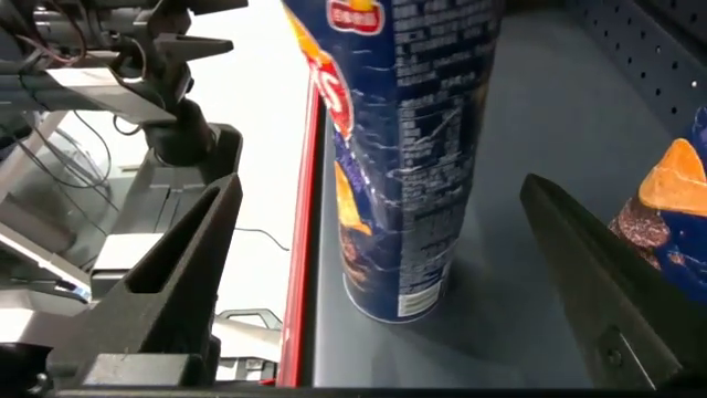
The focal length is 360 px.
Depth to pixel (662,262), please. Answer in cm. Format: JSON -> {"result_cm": 16.7}
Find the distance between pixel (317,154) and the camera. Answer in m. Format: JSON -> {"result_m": 0.319}
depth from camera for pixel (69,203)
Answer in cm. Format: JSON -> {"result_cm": 158.0}
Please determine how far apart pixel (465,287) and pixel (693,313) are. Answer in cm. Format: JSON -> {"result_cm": 16.7}
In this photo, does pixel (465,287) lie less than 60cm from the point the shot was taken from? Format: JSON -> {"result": true}
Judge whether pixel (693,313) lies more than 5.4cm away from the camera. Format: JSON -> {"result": true}
